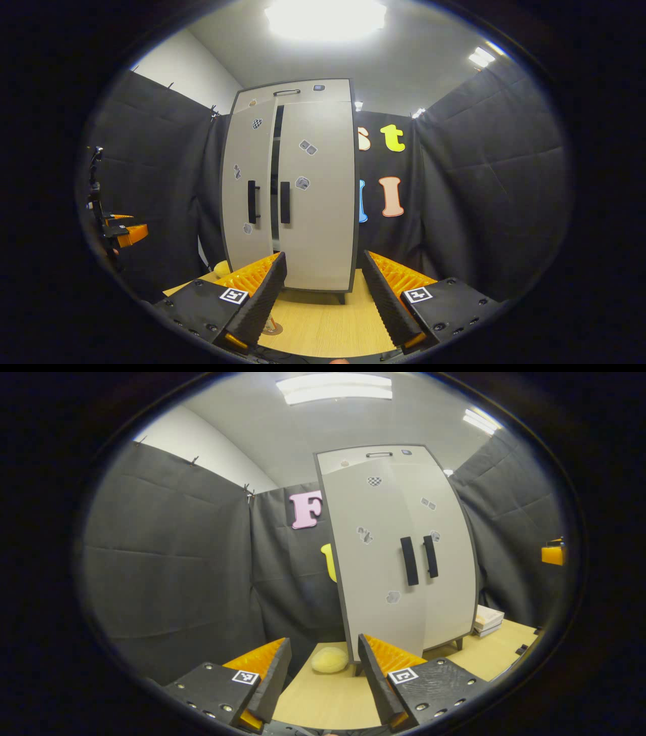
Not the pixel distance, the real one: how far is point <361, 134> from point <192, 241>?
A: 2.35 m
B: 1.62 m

B

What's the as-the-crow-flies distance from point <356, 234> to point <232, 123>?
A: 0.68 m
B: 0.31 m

A

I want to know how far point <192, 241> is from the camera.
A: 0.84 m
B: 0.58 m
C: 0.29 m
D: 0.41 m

A

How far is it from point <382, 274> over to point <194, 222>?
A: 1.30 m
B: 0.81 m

A

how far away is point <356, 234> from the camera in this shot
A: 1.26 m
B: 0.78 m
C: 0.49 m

C

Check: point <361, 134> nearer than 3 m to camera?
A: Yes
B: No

A

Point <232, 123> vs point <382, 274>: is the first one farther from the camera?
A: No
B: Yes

B

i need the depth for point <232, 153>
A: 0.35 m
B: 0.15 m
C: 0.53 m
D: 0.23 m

C

